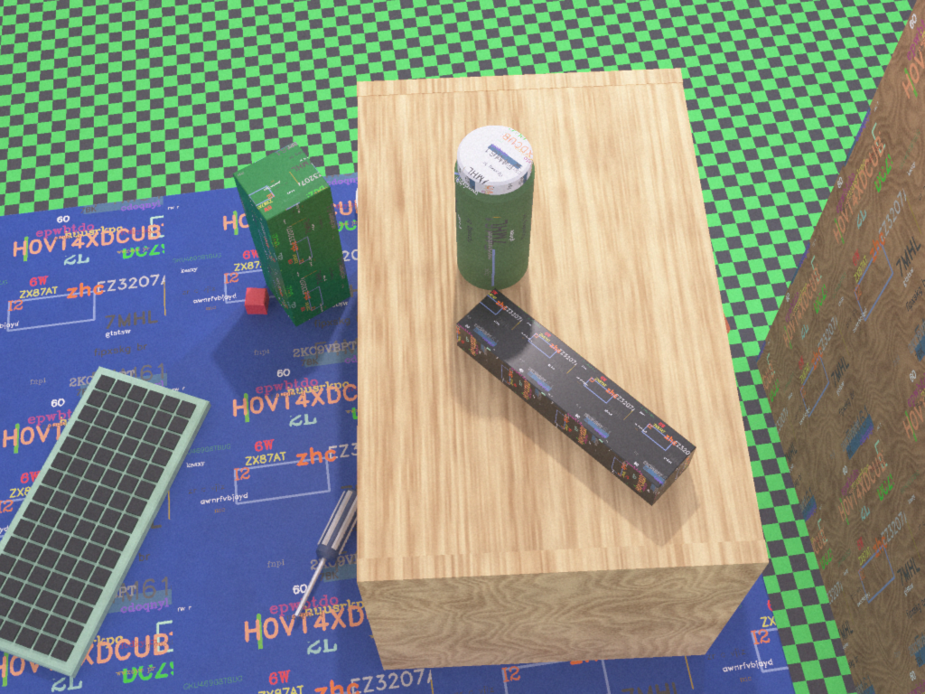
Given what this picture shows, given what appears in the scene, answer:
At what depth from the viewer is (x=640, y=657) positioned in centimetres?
108.3

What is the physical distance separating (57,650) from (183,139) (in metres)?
1.369

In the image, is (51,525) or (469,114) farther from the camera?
(51,525)

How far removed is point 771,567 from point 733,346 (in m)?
0.401

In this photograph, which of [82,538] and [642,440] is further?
[82,538]

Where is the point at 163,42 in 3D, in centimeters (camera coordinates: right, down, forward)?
(-61.7, -62.8, 237.1)

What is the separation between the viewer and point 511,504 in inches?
34.23

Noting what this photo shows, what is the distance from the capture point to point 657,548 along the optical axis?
0.851 metres

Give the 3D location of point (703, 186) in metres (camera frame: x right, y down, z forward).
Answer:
(0.457, -0.304, 2.177)

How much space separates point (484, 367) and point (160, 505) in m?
0.425

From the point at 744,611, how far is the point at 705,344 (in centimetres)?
31.6

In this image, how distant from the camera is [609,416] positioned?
0.863 metres

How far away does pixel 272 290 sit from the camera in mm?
1276

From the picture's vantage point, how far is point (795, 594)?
179.5 centimetres

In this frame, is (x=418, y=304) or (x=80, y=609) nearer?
(x=418, y=304)

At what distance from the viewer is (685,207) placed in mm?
1000

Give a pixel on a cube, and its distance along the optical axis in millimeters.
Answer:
[256, 301], 1254 millimeters

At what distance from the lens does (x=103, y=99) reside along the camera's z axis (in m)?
2.299
